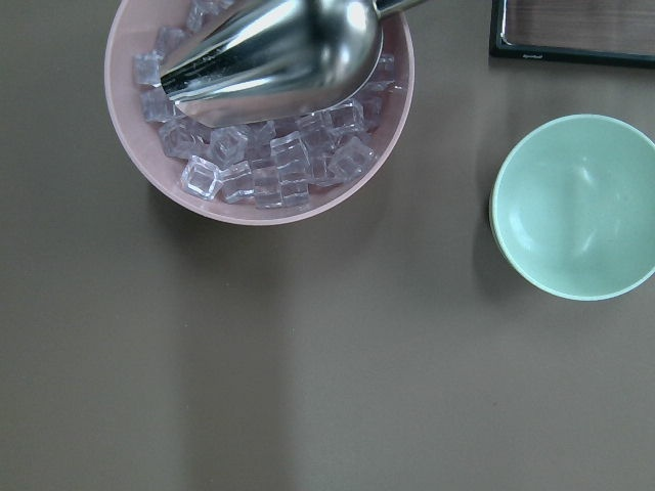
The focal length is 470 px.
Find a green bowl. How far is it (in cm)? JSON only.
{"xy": [571, 210], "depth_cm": 38.3}
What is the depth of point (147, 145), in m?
0.33
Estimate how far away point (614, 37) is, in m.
0.39
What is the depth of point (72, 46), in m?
0.40
